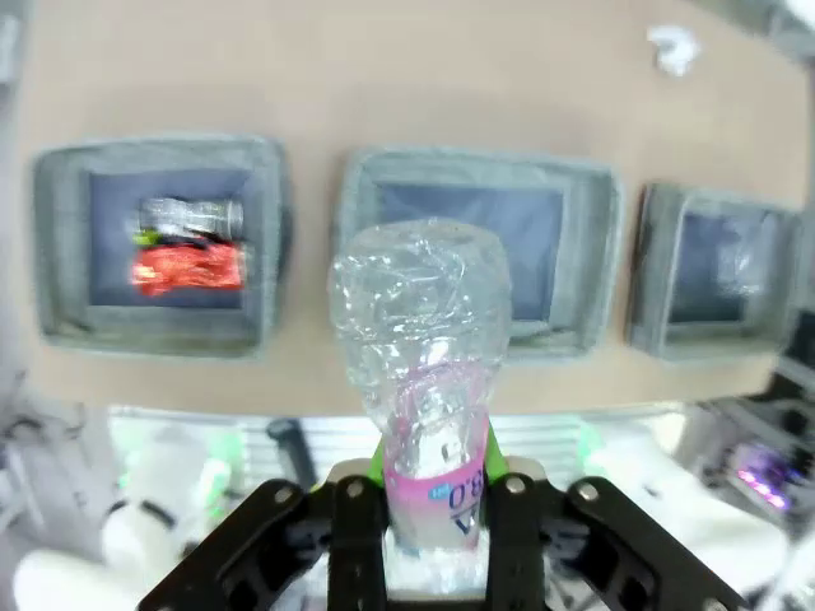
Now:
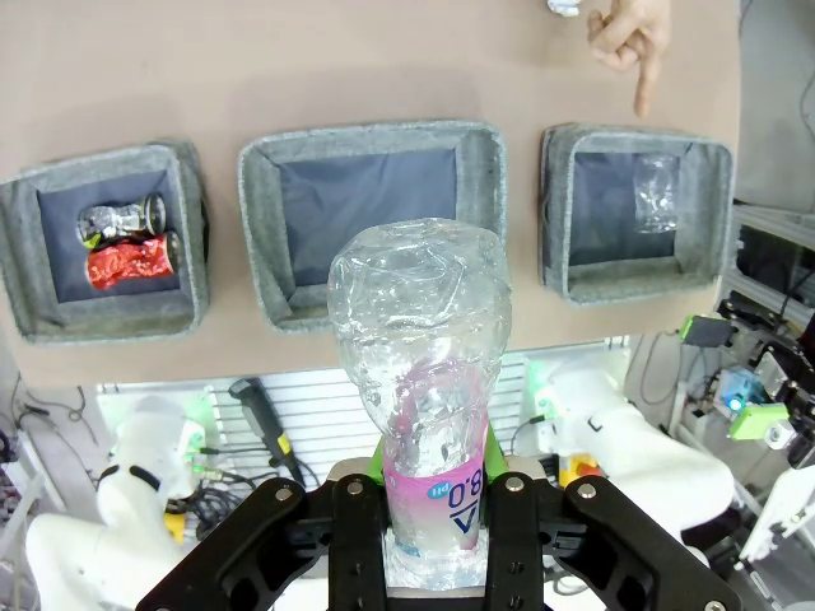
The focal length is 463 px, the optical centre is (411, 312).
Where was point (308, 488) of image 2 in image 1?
hidden
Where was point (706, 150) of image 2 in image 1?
[781, 220]
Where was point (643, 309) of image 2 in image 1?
[711, 375]
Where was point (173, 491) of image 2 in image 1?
[188, 535]
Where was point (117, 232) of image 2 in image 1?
[181, 232]
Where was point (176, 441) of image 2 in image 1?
[196, 479]
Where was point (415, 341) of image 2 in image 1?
moved
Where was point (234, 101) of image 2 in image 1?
[337, 106]
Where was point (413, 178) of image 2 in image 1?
[518, 218]
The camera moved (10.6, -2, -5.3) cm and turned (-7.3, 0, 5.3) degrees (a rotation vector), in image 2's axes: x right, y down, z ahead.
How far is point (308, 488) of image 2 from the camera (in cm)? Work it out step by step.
Same point in image 1: hidden, so can't triangulate
Estimated depth ≈ 87.2 cm
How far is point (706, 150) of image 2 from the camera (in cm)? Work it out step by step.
Same point in image 1: (781, 220)
Lens distortion: too large to triangulate
Estimated depth ≈ 55.8 cm
